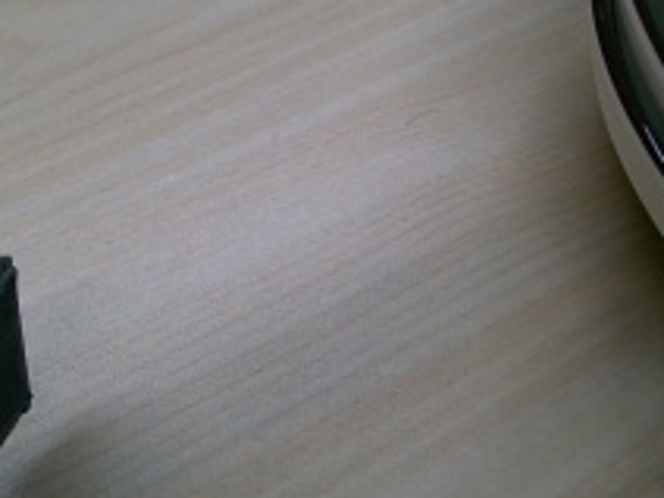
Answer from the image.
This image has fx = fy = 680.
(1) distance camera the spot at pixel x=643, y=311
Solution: Maybe 12.7 centimeters.
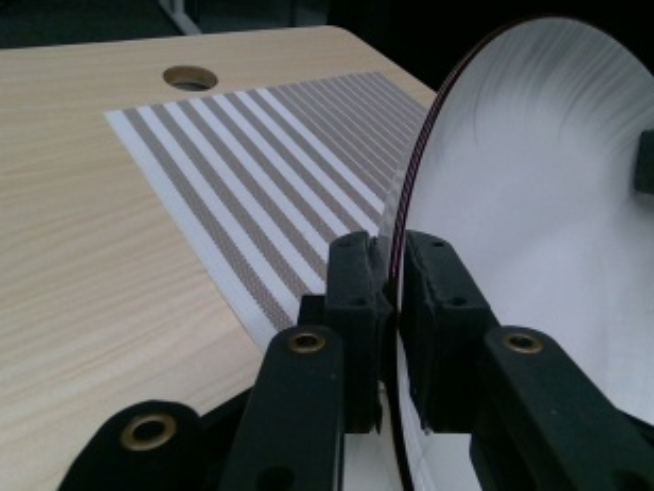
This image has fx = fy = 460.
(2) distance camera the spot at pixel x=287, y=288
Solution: Maybe 28.7 centimeters.
